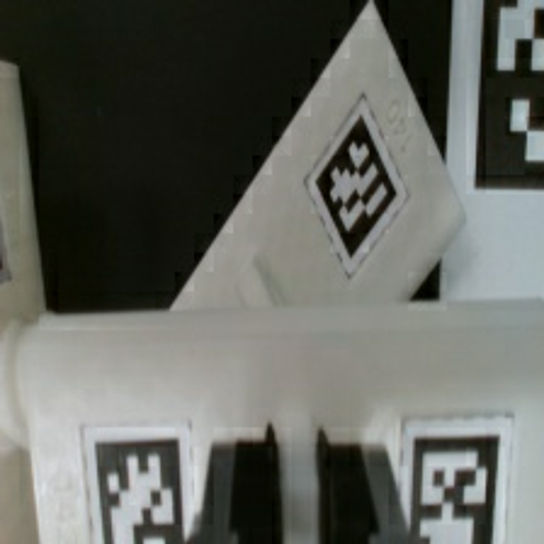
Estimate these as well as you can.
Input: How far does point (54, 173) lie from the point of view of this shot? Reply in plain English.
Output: The camera sees point (54, 173) at a depth of 0.15 metres.
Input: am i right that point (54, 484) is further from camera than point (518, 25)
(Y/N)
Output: N
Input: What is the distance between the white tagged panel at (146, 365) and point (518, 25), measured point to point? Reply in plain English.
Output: Taking depth into account, the white tagged panel at (146, 365) and point (518, 25) are 0.14 metres apart.
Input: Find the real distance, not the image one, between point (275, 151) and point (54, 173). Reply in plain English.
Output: In the real scene, point (275, 151) and point (54, 173) are separated by 0.09 metres, point to point.
